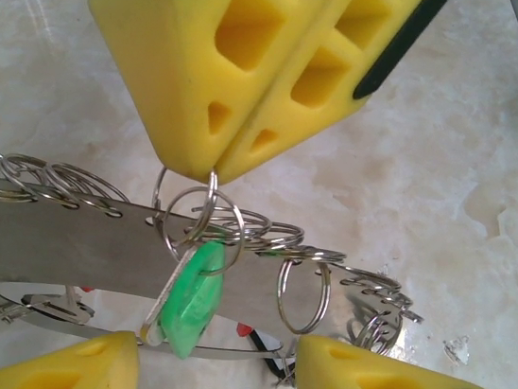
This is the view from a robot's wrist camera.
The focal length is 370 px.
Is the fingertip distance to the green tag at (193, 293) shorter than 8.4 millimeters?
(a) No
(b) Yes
(a) No

